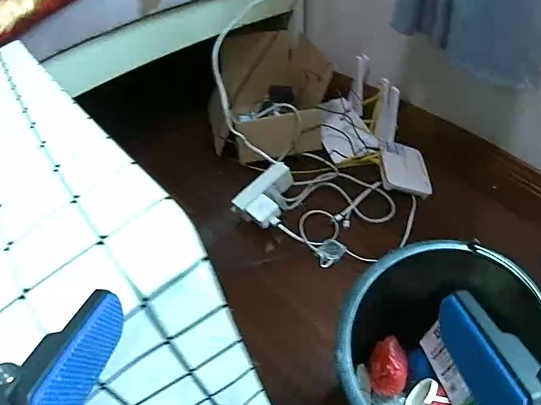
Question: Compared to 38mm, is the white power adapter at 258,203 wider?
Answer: yes

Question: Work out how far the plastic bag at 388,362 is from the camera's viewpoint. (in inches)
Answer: 17in

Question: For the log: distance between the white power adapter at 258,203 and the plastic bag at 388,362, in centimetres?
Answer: 38cm

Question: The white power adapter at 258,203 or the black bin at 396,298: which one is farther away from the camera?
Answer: the white power adapter

